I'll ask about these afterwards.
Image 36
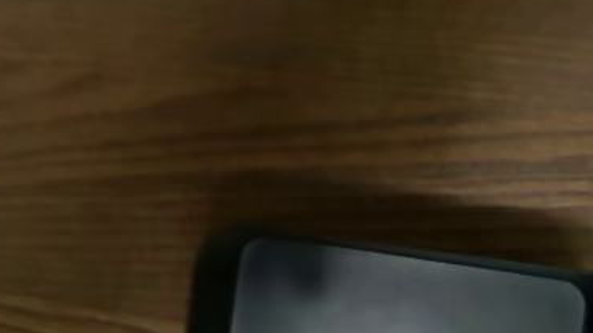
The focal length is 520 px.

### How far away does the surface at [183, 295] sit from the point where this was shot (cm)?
Roughly 25.9 cm.

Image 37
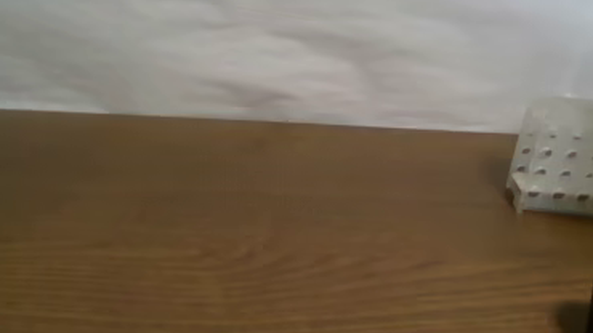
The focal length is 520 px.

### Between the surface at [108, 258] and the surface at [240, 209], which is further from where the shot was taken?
The surface at [240, 209].

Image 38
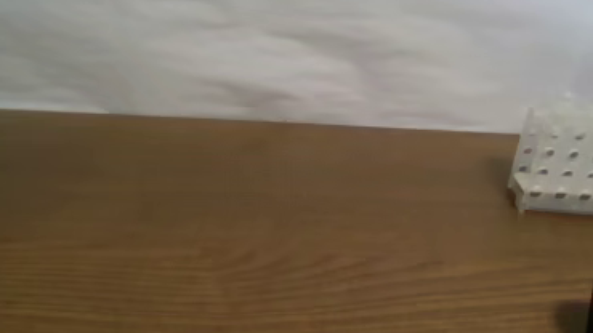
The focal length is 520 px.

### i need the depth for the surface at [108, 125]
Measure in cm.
Roughly 60.7 cm.

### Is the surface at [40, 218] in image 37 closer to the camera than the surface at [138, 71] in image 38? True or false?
True.

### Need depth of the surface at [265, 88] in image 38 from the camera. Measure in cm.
Roughly 62.0 cm.

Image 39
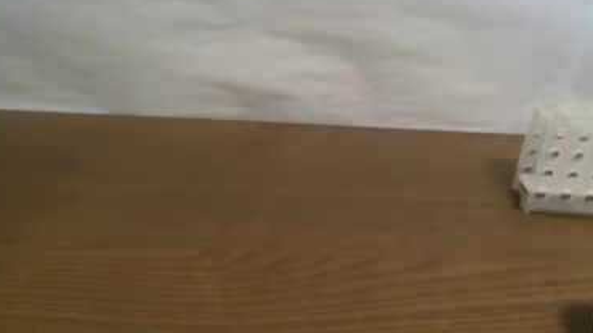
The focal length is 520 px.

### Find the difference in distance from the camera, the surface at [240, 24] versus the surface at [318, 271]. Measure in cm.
Roughly 19.8 cm.

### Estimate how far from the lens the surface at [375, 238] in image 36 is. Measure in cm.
Roughly 24.9 cm.

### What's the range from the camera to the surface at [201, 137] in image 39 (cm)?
Roughly 58.9 cm.

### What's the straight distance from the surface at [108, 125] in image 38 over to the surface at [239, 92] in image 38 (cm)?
Roughly 15.7 cm.

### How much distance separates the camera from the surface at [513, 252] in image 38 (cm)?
Roughly 41.7 cm.

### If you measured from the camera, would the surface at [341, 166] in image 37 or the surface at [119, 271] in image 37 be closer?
The surface at [119, 271] in image 37.

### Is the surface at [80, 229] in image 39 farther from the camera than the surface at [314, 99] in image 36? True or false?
True.

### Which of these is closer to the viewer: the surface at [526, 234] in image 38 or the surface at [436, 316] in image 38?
The surface at [436, 316] in image 38.

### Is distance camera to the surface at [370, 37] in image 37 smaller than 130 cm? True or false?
True.

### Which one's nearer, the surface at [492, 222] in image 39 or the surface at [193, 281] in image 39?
The surface at [193, 281] in image 39.

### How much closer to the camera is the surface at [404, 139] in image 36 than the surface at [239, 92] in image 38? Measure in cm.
37.1 cm.

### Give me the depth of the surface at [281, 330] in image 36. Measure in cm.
Roughly 24.5 cm.

